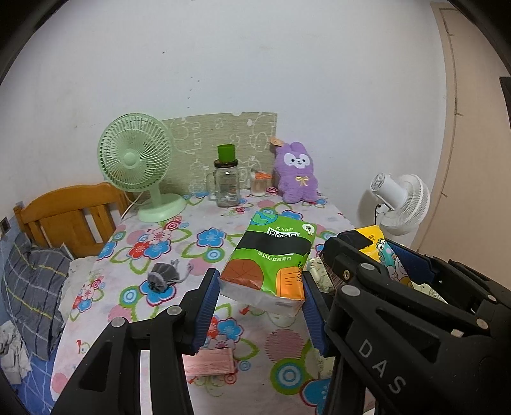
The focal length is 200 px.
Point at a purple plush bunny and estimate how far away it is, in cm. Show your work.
Pixel: (293, 163)
Opposite edges: (279, 176), (313, 169)
Span in pixels = sqrt((313 - 279)^2 + (176 - 169)^2) = 35 px
Physical span: about 11.5 cm
Depth = focal length * physical span / span in pixels = 200 * 11.5 / 35 = 65.7 cm
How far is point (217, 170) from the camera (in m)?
0.550
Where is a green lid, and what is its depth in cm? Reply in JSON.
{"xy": [226, 150], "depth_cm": 52.5}
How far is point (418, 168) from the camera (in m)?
0.806
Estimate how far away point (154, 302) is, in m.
0.302
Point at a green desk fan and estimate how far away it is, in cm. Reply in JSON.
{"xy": [133, 147], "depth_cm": 37.5}
